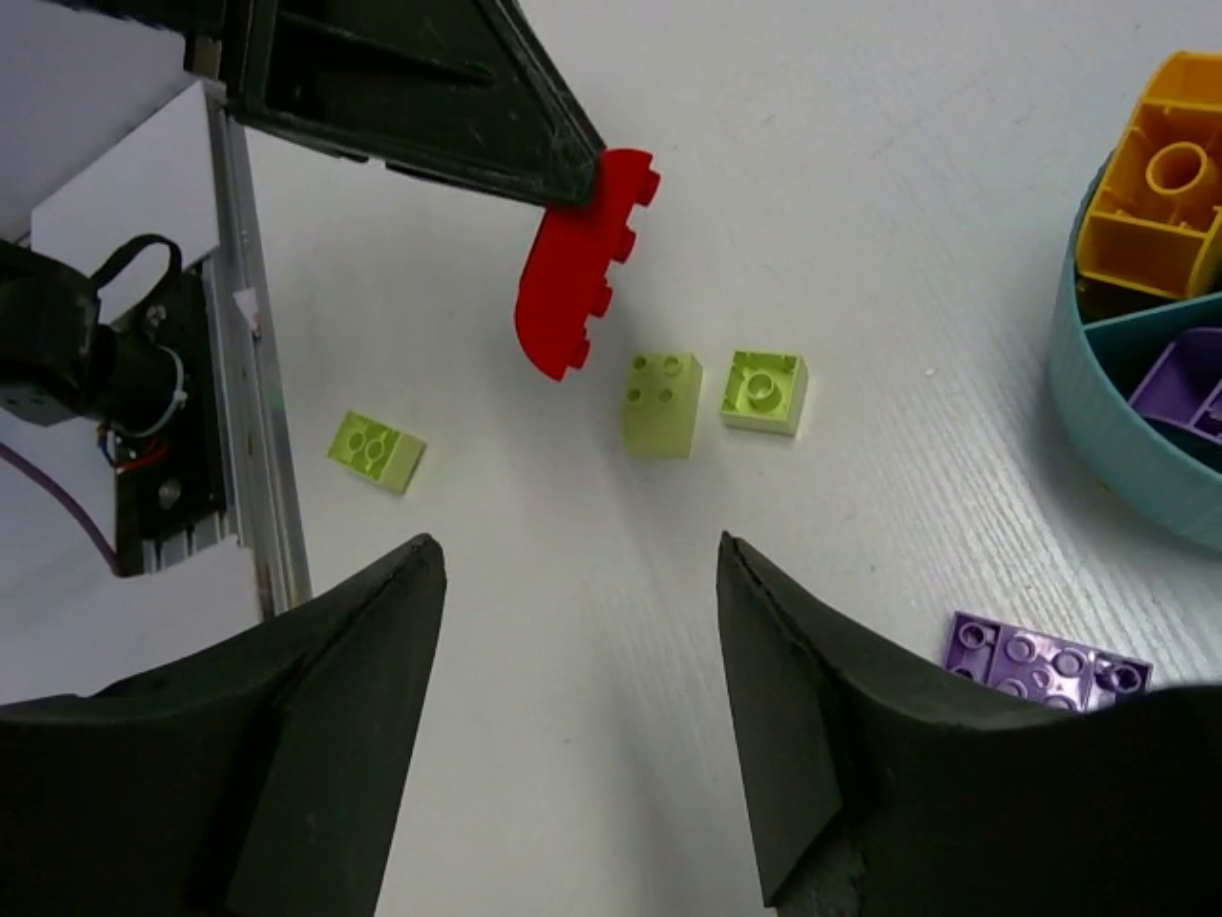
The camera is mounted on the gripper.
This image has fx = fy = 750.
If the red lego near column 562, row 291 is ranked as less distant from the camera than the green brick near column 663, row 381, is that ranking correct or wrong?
correct
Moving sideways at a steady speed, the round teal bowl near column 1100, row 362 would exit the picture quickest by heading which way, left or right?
right
